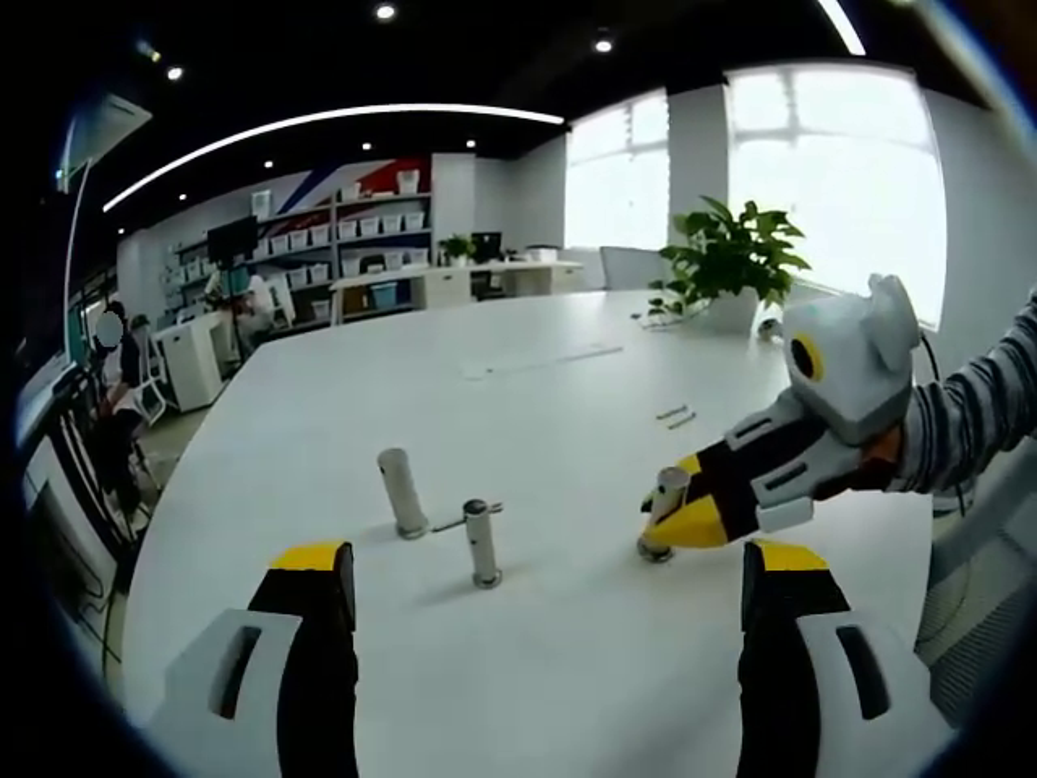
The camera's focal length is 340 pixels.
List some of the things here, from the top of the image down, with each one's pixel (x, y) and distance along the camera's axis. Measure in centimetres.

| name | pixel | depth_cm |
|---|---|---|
| white storage bin | [407, 180] | 403.6 |
| white storage bin | [413, 221] | 431.7 |
| white storage bin | [368, 227] | 399.8 |
| white storage bin | [347, 230] | 387.9 |
| green potted plant | [457, 248] | 306.9 |
| white storage bin | [394, 260] | 437.6 |
| green potted plant | [728, 265] | 69.6 |
| white storage bin | [320, 273] | 392.7 |
| white storage bin | [297, 277] | 378.0 |
| white desk | [433, 287] | 264.7 |
| blue storage bin | [384, 295] | 426.5 |

